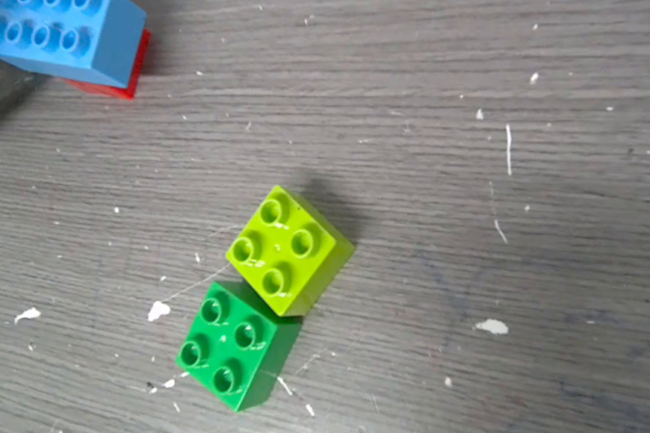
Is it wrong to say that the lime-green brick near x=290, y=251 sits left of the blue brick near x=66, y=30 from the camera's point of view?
Yes.

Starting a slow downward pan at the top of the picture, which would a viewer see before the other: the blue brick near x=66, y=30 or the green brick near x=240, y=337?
The blue brick.

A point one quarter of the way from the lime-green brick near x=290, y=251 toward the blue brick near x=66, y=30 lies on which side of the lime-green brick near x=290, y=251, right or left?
Left.

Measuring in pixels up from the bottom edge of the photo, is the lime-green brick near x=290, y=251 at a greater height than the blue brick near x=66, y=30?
No.

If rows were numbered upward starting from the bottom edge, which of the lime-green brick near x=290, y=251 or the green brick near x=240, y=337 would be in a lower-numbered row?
The green brick.

